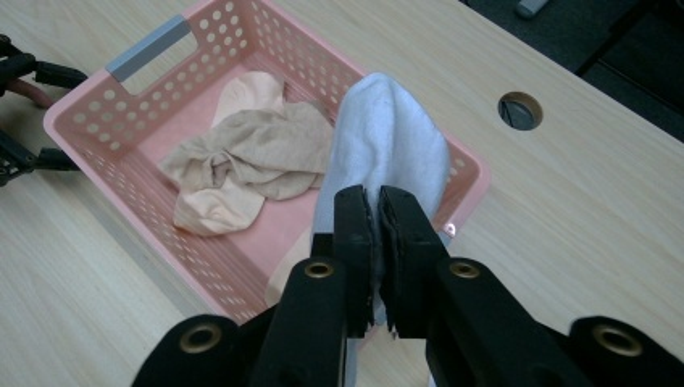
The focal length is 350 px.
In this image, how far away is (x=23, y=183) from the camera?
1.118 feet

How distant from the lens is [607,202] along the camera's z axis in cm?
34.8

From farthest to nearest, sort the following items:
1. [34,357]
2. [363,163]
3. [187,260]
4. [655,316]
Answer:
[655,316], [34,357], [187,260], [363,163]

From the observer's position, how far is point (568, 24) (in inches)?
47.57

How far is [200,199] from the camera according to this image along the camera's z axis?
12.84 inches

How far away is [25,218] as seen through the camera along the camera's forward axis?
0.330 metres

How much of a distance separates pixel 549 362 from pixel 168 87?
0.371 metres

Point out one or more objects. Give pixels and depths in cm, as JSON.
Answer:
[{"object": "tan socks", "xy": [242, 152], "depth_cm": 31.9}, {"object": "grey handle", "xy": [149, 47], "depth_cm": 29.8}, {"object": "blue sock", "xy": [387, 145], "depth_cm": 12.0}, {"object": "basket", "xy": [97, 128], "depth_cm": 30.6}, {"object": "table", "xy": [565, 224], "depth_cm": 33.9}]

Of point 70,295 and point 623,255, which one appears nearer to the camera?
point 70,295

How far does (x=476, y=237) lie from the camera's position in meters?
0.333

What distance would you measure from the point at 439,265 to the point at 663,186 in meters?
0.418

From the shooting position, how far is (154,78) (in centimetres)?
38.7

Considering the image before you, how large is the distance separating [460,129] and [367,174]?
284 mm

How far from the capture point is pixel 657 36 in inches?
46.38

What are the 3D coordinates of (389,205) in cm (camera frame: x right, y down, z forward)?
(1.3, 0.3, 9.5)

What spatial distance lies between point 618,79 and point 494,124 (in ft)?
3.547

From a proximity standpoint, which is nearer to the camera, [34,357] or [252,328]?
[252,328]

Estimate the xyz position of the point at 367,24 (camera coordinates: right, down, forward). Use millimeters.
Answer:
(30, -199, 413)
